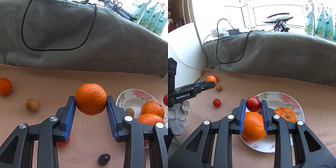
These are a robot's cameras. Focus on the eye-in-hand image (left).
[INFO] nearer item, the dark grape at <103, 158> vs the grey blanket at <62, 32>: The dark grape.
[INFO] the mandarin at <90, 99> width, estimated: 1.3 inches.
